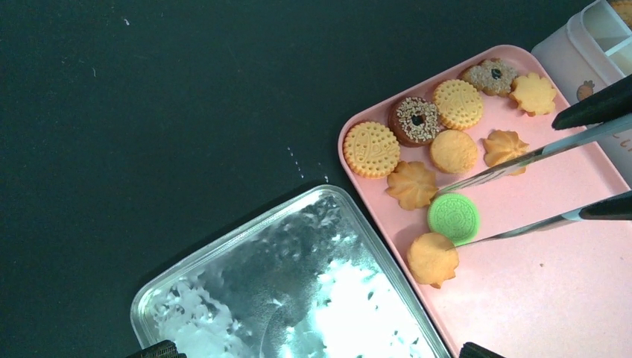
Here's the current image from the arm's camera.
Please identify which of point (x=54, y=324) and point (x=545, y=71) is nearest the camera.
Should be point (x=54, y=324).
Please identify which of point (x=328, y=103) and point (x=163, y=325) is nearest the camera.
Should be point (x=163, y=325).
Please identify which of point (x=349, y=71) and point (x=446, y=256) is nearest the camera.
Should be point (x=446, y=256).
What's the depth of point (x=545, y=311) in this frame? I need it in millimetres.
That's 268 mm.
